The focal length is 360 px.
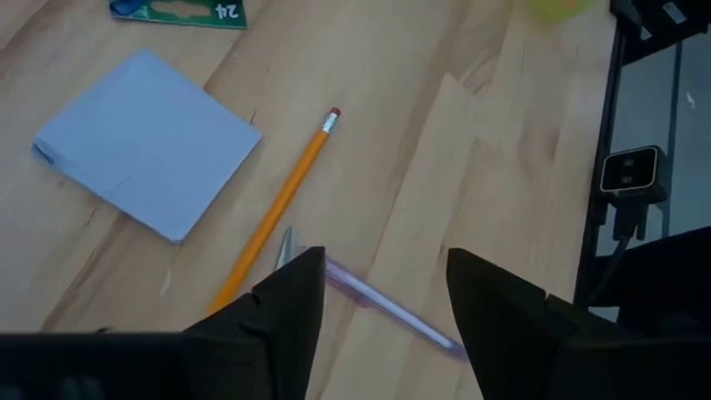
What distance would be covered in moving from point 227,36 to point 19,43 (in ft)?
0.321

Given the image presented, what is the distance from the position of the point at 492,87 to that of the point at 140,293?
30.5cm

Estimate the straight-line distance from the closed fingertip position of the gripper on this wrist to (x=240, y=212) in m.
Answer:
0.122

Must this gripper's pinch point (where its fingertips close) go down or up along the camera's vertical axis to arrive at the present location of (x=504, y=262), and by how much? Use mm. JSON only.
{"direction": "down", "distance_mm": 28}

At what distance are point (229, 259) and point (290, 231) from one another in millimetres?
38

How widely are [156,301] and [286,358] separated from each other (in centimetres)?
14.2

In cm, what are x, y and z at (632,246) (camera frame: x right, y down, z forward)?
(25.4, 3.9, 32.9)

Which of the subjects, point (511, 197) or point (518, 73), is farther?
point (518, 73)

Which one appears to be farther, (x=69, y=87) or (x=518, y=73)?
(x=518, y=73)

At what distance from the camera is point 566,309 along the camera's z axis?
67 mm

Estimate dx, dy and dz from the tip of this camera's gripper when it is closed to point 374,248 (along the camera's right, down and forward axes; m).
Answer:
(0.001, 0.010, 0.129)

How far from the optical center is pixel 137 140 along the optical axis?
18.2 cm

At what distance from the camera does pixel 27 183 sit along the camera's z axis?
163 millimetres

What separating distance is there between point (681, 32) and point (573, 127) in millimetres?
463

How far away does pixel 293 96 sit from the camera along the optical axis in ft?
0.756

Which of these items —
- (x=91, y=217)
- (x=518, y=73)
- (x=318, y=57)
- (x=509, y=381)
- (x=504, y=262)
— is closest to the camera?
(x=509, y=381)

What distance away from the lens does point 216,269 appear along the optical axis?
7.59 inches

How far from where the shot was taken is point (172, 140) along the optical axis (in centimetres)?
19.0

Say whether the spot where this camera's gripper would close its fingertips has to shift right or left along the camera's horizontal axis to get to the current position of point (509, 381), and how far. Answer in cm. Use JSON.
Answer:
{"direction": "right", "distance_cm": 2.0}

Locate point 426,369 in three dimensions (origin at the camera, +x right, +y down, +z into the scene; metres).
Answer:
(0.046, 0.111, 0.240)

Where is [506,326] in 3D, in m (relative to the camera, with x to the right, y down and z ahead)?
(0.030, 0.025, 0.072)

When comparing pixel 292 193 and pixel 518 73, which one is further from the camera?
pixel 518 73

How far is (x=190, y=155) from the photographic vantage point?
193 millimetres

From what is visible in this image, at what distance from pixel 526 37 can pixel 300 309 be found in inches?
14.95

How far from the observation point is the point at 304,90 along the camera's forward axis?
235 millimetres

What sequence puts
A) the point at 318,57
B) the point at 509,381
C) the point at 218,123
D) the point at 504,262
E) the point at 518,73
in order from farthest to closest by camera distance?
the point at 518,73 → the point at 504,262 → the point at 318,57 → the point at 218,123 → the point at 509,381

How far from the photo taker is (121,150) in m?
0.177
